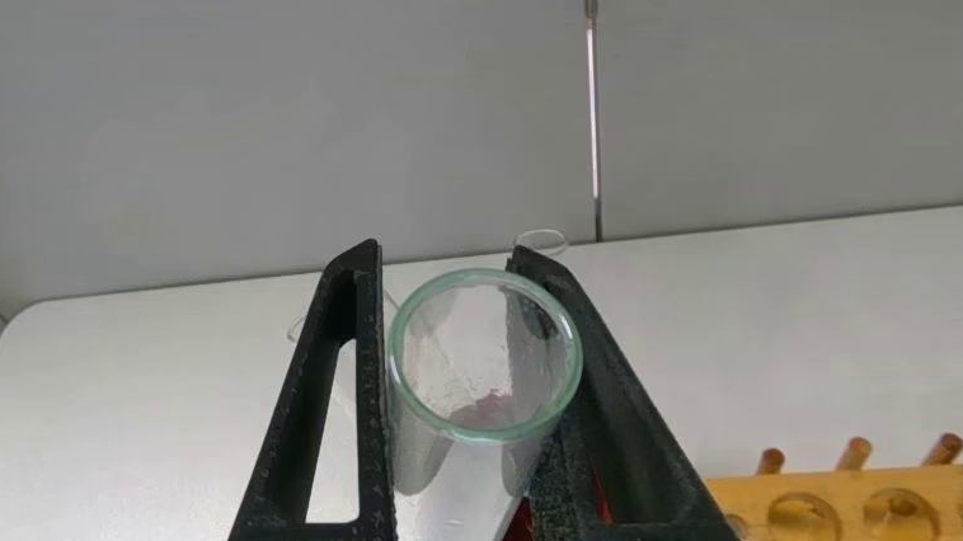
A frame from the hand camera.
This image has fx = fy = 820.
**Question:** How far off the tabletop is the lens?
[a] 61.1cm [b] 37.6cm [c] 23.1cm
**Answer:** [b] 37.6cm

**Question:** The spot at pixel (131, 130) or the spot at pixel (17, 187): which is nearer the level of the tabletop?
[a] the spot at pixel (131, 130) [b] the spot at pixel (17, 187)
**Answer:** [b] the spot at pixel (17, 187)

